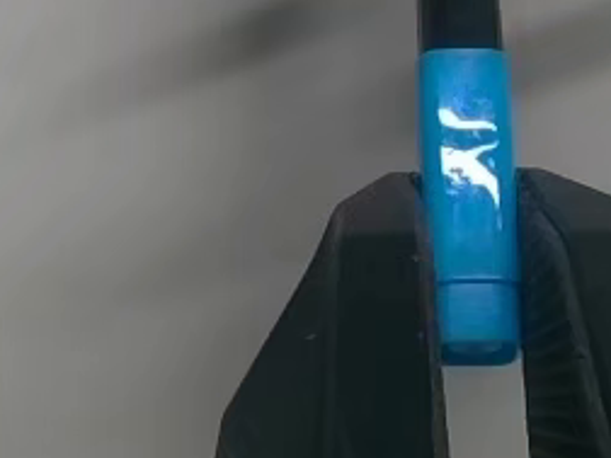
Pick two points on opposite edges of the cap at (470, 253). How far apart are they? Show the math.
Actual span ≈ 3.2 cm
Opposite edges: (464, 48), (474, 365)
Apparent span = √((474 − 464)² + (365 − 48)²) = 317 px
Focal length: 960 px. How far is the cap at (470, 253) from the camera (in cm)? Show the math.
Depth = focal length × actual span ÷ apparent span = 960 × 3.2 ÷ 317 = 9.7 cm
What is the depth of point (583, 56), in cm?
17.4
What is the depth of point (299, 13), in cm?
21.0
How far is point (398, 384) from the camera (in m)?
0.066
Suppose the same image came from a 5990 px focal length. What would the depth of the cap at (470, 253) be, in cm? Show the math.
Depth = focal length × actual span ÷ apparent span = 5990 × 3.2 ÷ 317 = 60.5 cm
